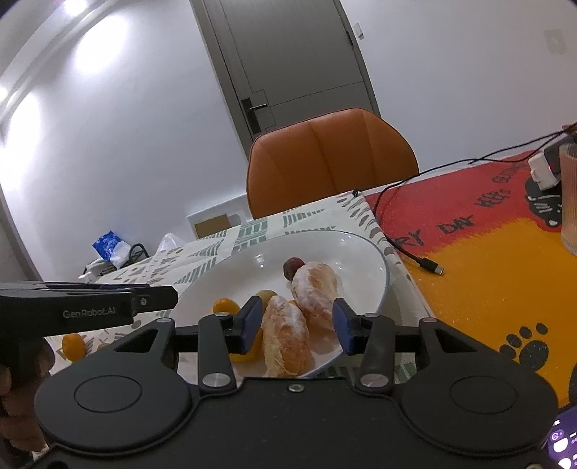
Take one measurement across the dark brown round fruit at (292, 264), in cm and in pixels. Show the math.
Real size ≈ 2.4 cm
Edges: (284, 276), (298, 257)
Apparent size = √((298 - 284)² + (276 - 257)²) = 24 px
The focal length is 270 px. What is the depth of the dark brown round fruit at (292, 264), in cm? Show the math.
Distance from the camera = focal length × real size / apparent size = 270 × 2.4 / 24 = 27.0 cm
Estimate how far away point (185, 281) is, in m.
0.375
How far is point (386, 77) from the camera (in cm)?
120.8
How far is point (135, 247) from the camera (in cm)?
179.5
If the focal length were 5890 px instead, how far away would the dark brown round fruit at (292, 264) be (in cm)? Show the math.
Distance from the camera = focal length × real size / apparent size = 5890 × 2.4 / 24 = 589.0 cm
